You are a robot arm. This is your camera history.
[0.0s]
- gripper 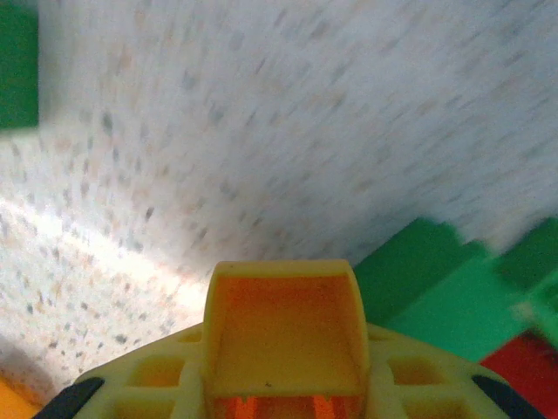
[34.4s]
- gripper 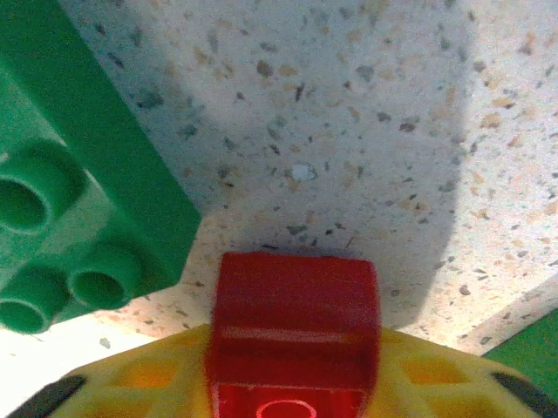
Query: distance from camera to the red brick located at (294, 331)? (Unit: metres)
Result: 0.060
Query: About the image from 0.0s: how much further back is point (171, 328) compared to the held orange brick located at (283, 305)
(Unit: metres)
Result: 0.039
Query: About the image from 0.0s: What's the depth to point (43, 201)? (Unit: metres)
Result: 0.103
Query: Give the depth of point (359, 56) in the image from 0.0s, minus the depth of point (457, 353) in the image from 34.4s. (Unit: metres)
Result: 0.030
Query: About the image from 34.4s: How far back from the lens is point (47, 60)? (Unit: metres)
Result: 0.045
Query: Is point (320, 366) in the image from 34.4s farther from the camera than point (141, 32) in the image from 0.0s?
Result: no
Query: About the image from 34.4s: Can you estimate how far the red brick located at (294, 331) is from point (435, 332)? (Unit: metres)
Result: 0.052
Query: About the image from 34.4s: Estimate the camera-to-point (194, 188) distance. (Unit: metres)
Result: 0.068
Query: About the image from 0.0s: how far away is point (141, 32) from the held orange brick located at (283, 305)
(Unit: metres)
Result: 0.082
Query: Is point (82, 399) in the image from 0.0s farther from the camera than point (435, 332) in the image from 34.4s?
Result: no
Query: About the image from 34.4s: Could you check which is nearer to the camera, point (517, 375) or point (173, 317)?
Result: point (517, 375)
